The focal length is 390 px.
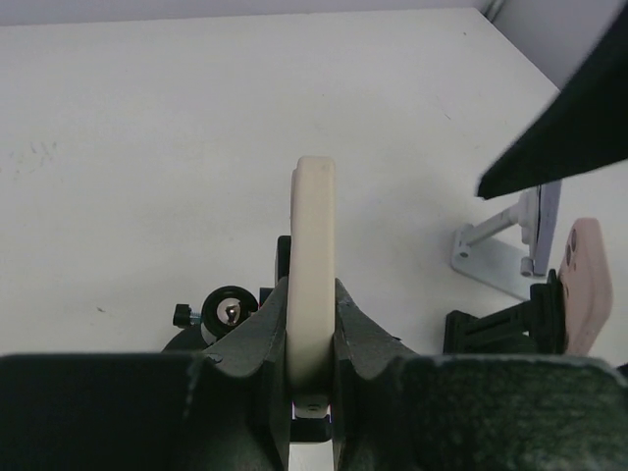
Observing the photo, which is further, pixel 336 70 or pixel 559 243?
pixel 336 70

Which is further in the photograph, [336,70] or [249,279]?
[336,70]

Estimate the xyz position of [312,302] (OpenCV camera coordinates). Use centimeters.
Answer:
(-0.1, 1.5, 9.6)

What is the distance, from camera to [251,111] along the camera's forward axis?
0.502 m

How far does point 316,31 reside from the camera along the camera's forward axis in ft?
2.076

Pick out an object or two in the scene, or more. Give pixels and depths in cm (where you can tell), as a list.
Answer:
- white stand [499,251]: 46.5 cm
- phone [313,244]: 10.5 cm
- knob [231,309]

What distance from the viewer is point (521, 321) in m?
0.309

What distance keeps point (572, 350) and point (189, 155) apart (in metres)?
0.409

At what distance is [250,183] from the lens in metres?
0.440

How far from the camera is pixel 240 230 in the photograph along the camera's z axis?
40.6 centimetres

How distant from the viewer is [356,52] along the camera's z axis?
62.6 cm

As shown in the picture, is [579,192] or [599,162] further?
[579,192]

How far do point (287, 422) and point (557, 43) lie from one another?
0.899 metres

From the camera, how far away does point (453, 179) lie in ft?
1.700

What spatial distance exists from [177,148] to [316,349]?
1.340 ft

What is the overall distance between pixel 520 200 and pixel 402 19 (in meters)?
0.511

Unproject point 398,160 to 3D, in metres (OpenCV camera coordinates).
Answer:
(0.110, -0.109, 0.514)

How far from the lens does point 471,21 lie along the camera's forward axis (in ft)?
2.542
